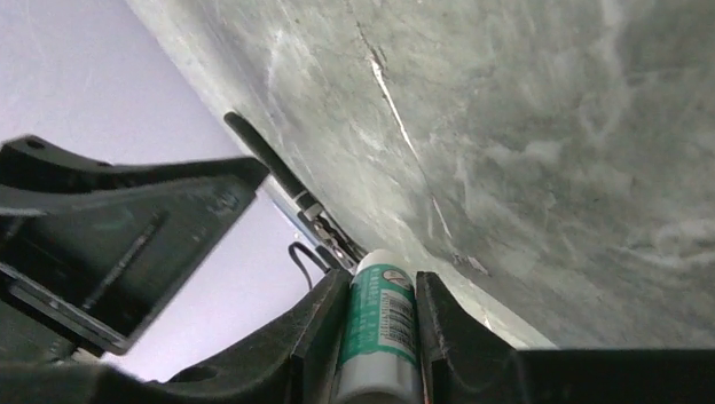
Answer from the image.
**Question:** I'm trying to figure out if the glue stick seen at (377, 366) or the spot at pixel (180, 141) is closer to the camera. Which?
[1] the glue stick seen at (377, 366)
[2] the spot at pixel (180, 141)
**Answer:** 1

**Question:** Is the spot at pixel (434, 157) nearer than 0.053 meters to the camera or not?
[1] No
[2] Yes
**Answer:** 1

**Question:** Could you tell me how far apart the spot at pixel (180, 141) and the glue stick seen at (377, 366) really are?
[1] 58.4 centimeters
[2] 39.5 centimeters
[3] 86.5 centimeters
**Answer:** 1

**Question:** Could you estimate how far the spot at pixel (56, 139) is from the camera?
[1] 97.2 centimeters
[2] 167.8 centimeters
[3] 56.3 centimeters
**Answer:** 3

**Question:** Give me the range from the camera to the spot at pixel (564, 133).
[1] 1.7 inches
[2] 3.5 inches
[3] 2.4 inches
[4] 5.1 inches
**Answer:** 3

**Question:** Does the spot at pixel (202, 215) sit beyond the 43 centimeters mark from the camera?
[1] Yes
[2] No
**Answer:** 2

